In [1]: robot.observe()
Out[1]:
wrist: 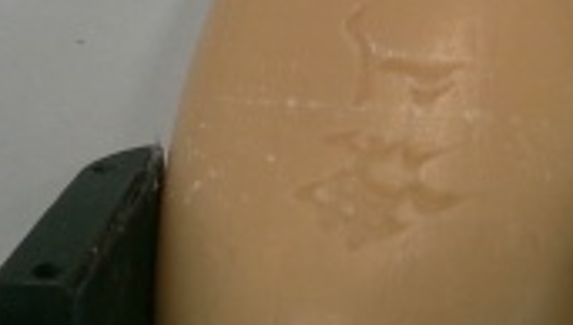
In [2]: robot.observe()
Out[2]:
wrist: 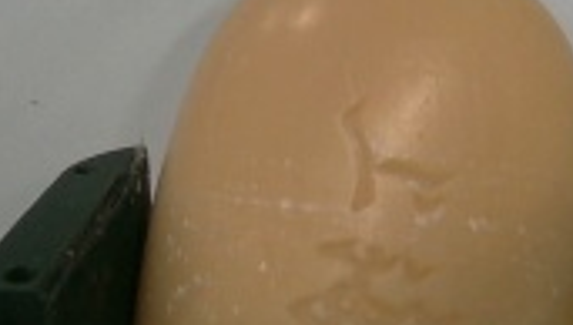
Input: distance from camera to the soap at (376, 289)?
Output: 72 millimeters
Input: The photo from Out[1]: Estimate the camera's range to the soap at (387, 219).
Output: 74 millimeters
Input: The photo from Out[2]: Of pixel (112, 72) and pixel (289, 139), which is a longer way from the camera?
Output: Pixel (112, 72)
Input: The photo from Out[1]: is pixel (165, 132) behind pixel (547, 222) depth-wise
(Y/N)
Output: Y
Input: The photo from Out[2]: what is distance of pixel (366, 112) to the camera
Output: 79 millimeters
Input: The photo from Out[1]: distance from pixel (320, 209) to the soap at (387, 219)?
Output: 7 millimeters
